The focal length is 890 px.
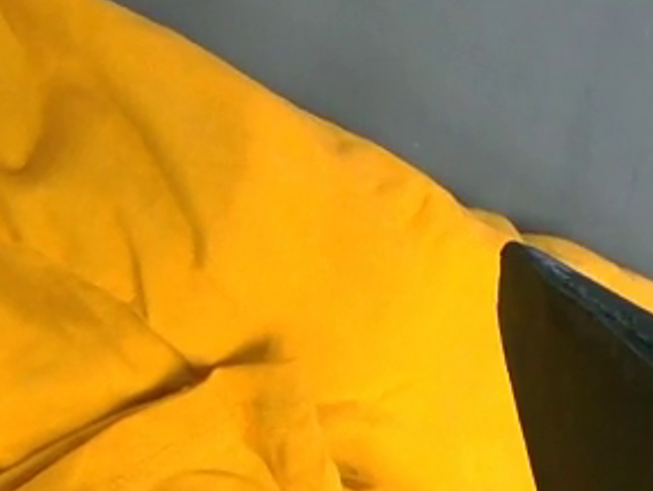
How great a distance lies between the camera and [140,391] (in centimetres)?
23.8

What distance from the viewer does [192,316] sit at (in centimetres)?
23.7

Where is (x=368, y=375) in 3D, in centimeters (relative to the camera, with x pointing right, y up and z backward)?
(1.2, -4.0, -28.9)

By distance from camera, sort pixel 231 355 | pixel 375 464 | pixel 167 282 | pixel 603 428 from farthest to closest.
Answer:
pixel 375 464
pixel 231 355
pixel 167 282
pixel 603 428

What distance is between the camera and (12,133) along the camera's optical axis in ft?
0.641

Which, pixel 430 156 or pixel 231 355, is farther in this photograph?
pixel 430 156

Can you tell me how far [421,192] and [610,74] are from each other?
0.455ft

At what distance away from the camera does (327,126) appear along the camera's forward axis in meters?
0.256

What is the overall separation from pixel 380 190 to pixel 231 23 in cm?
6.5

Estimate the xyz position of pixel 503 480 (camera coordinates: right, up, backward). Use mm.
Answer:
(65, -87, -351)

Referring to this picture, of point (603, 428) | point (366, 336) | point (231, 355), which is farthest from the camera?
point (366, 336)

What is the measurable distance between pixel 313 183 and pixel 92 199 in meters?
0.064

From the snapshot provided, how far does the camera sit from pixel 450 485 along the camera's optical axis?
331 mm

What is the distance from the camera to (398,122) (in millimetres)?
301

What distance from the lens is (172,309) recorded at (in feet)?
0.763

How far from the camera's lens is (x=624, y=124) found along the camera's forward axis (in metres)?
0.380

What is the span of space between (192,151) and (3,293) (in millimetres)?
57

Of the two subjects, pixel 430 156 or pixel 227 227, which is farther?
pixel 430 156

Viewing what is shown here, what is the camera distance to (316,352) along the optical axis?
0.874 feet

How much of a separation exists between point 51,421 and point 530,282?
0.452ft

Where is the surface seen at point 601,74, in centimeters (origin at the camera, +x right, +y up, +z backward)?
(10.9, 6.9, -36.5)
